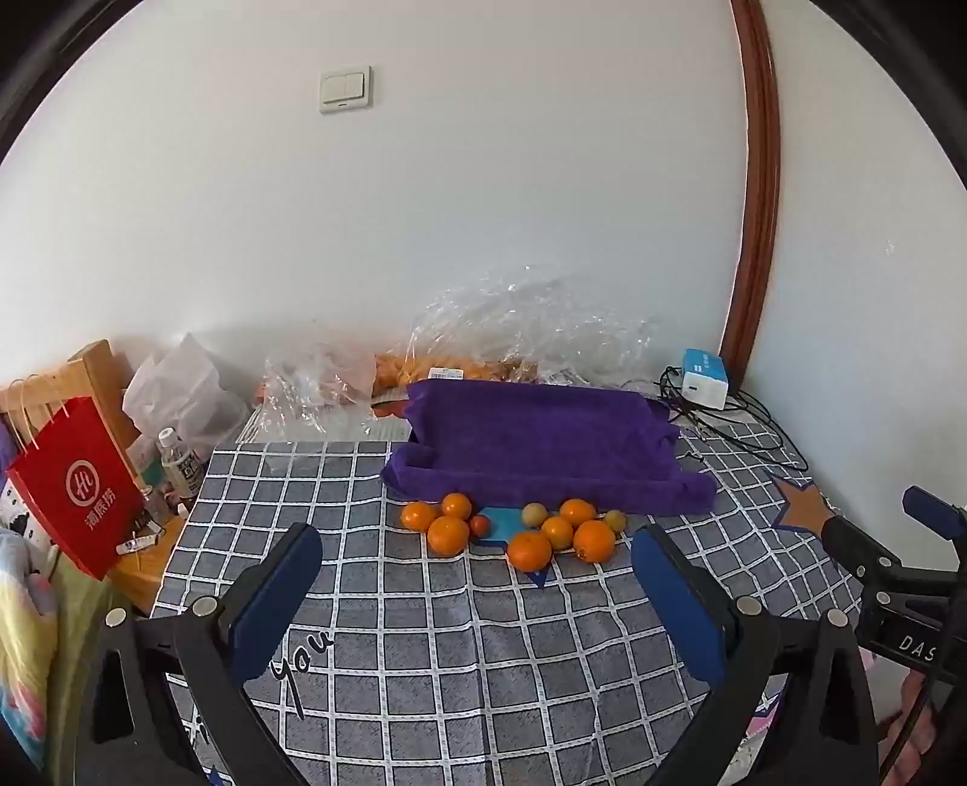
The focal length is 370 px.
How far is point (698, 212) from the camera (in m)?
0.56
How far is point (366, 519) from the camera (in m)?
0.37
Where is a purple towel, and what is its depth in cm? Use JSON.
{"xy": [501, 443], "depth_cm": 48.8}
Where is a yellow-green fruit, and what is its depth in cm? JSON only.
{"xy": [532, 514], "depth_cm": 36.8}
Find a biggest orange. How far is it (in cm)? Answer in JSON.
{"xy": [529, 549], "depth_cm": 32.2}
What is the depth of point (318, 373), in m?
0.51
